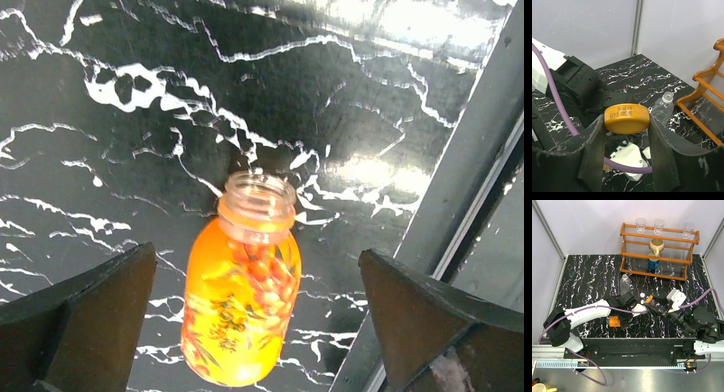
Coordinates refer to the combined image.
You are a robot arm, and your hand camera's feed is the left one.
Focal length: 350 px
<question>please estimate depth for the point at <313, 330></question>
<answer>About 26.2 cm.</answer>
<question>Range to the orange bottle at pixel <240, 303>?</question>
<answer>About 16.6 cm.</answer>
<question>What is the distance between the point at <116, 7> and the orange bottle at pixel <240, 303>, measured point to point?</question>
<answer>About 15.9 cm.</answer>
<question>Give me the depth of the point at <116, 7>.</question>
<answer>About 17.7 cm.</answer>
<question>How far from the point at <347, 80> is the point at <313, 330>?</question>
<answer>About 18.0 cm.</answer>
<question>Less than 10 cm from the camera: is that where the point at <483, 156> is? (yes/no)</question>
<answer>No.</answer>
